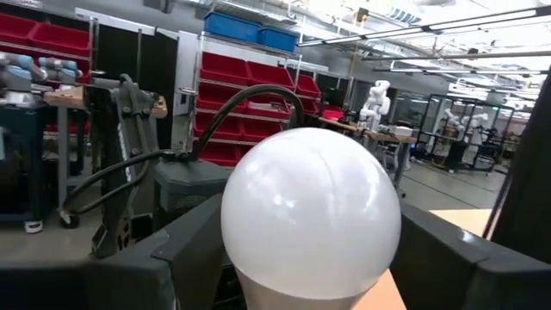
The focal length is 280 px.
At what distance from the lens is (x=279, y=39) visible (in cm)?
330.2

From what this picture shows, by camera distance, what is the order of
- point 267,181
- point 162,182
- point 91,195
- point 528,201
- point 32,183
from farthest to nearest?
1. point 91,195
2. point 32,183
3. point 528,201
4. point 162,182
5. point 267,181

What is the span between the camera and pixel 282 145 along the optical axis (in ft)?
0.283

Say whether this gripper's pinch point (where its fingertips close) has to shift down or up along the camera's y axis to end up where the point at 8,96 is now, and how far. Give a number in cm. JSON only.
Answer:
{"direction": "up", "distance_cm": 40.7}

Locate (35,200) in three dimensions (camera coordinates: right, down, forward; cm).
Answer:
(-170.7, 31.1, 194.7)

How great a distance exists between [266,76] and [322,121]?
99.1 centimetres

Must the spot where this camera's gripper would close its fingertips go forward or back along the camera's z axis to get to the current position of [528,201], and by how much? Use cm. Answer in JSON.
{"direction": "forward", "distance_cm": 84.4}

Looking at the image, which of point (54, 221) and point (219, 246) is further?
point (54, 221)

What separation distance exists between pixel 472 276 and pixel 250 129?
3460 mm

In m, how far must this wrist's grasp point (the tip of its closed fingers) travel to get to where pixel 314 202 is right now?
0.035

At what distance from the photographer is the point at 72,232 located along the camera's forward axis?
80.20 inches

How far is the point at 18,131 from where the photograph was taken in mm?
1792

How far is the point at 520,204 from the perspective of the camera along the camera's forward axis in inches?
38.37

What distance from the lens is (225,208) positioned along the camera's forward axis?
3.40 inches

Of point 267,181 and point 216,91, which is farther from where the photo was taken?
point 216,91

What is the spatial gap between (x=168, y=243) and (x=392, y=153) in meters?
3.758

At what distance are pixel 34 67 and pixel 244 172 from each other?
2586 mm

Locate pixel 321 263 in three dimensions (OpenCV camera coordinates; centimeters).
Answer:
(1.2, 2.8, 7.4)

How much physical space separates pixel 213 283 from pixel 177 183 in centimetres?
14.0

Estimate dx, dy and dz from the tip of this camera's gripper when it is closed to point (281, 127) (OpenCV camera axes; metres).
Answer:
(0.042, -0.396, 3.502)

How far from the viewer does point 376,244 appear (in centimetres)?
7.6

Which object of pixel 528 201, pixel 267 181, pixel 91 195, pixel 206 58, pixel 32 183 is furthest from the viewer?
pixel 206 58

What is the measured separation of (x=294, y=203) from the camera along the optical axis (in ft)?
0.248

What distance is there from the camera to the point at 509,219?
1.001 m

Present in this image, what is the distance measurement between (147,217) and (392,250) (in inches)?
9.64

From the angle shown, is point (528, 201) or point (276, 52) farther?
point (276, 52)

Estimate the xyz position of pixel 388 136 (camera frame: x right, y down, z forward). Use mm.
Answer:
(1258, -222, 3125)
